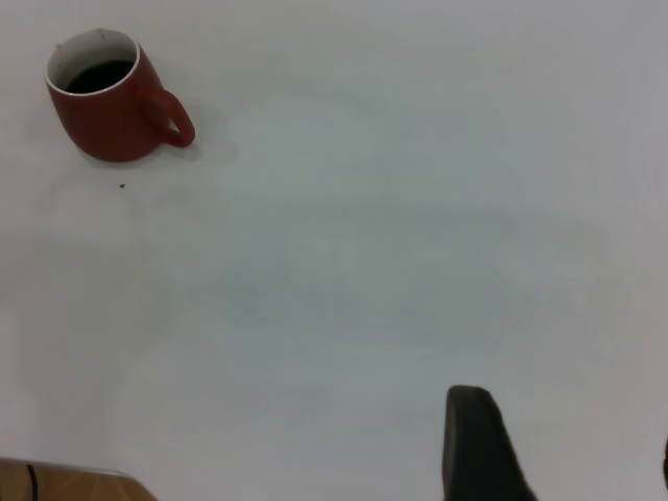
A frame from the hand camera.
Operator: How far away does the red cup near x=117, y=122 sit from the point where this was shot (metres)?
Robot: ~0.480 metres
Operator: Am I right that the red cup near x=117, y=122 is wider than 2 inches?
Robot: yes
